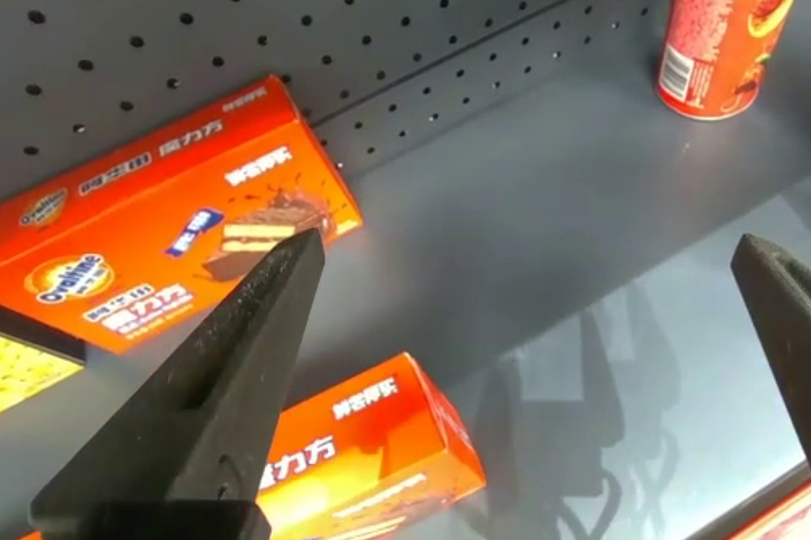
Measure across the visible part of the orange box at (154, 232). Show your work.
True span ~ 17.9 cm
Edge pixels: (2, 305), (323, 153)
Apparent span = sqrt((323 - 2)**2 + (305 - 153)**2) = 355 px
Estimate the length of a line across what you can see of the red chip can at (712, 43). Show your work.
True span ~ 6.3 cm
Edge pixels: (665, 34), (770, 55)
Apparent span = sqrt((770 - 665)**2 + (55 - 34)**2) = 107 px
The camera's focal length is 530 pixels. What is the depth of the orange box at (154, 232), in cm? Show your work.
Depth = focal length * true span / apparent span = 530 * 17.9 / 355 = 26.7 cm
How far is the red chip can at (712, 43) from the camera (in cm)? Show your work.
Depth = focal length * true span / apparent span = 530 * 6.3 / 107 = 31.2 cm
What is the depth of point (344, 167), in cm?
36.9
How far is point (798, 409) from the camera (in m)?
0.10
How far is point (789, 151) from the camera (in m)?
0.34
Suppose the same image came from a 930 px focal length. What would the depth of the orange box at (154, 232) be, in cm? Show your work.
Depth = focal length * true span / apparent span = 930 * 17.9 / 355 = 46.9 cm
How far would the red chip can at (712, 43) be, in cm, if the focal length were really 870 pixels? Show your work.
Depth = focal length * true span / apparent span = 870 * 6.3 / 107 = 51.2 cm
